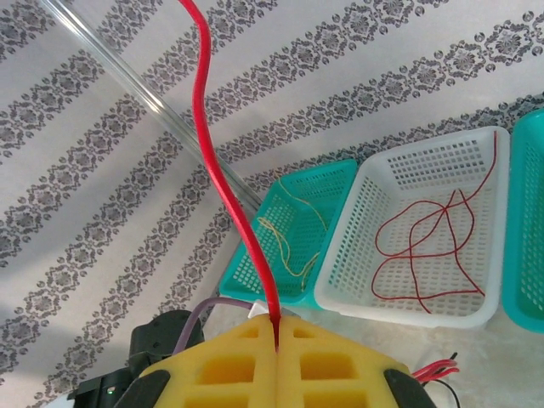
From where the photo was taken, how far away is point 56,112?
2.448ft

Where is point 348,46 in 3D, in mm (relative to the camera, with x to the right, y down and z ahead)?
(137, -287, 592)

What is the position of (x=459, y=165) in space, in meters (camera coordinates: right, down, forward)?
(0.339, -0.077, 0.602)

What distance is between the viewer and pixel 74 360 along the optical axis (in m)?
0.721

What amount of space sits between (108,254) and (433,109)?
2.539 ft

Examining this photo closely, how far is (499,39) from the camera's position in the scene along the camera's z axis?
492mm

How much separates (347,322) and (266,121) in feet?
1.623

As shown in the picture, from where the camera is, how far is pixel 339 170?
76.2 centimetres

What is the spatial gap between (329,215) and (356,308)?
0.362 metres

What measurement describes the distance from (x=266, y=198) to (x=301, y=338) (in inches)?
31.11

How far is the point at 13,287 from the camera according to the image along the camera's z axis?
662 millimetres

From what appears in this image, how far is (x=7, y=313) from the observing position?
0.651 m

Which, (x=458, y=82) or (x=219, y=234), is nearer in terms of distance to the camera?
(x=458, y=82)

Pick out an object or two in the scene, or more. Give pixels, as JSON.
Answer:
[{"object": "red cable", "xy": [248, 230]}]

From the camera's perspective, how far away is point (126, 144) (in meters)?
0.850

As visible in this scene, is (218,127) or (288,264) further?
(218,127)

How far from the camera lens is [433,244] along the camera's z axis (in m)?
0.583

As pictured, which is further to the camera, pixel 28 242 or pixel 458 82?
pixel 28 242
